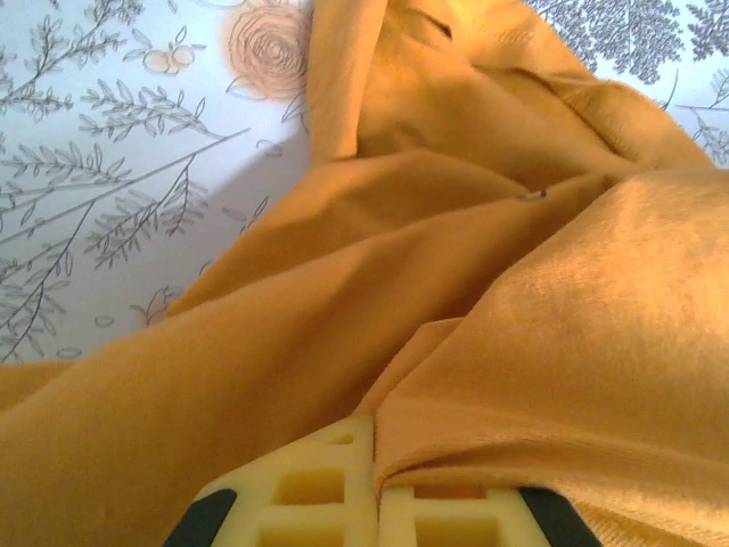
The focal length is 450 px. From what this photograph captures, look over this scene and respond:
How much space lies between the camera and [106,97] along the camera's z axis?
167 mm

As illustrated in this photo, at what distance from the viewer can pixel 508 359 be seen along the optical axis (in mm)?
89

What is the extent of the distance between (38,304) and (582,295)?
0.17 metres

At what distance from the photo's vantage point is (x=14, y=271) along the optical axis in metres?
0.15

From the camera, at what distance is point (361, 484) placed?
0.213 ft

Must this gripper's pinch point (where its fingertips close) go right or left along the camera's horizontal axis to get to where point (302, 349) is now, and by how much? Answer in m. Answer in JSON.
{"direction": "left", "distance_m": 0.019}

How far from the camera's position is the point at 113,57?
169 mm

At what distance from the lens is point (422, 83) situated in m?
0.18

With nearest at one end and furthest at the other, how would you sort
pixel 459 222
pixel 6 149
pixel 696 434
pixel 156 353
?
pixel 696 434, pixel 156 353, pixel 459 222, pixel 6 149

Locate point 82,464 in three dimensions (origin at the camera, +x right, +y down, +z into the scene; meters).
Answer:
(-0.060, 0.040, 0.092)

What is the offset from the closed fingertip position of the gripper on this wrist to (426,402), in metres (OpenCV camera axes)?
(0.009, -0.010, -0.008)

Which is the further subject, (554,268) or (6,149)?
(6,149)

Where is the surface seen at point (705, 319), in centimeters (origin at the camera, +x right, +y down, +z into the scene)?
(6.5, 0.9, 8.5)

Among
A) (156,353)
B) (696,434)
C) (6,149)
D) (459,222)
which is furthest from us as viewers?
(6,149)

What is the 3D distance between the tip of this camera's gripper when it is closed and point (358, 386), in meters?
0.02

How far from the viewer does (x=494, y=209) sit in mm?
137

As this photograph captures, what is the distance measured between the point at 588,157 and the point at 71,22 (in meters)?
0.21

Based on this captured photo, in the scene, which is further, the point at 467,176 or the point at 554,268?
the point at 467,176

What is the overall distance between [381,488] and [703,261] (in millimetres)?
78

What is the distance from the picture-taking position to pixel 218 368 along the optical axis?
10.4cm

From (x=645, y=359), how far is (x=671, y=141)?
18.2 centimetres

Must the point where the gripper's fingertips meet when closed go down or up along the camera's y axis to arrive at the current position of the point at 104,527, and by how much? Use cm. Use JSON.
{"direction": "down", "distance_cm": 1.9}

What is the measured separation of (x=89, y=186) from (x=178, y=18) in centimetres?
7.7

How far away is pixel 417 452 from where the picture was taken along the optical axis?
0.239ft

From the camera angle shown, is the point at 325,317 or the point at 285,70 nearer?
the point at 325,317

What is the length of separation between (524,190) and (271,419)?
0.13 m

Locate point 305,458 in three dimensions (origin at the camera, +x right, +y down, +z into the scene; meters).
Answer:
(-0.010, 0.030, 0.073)
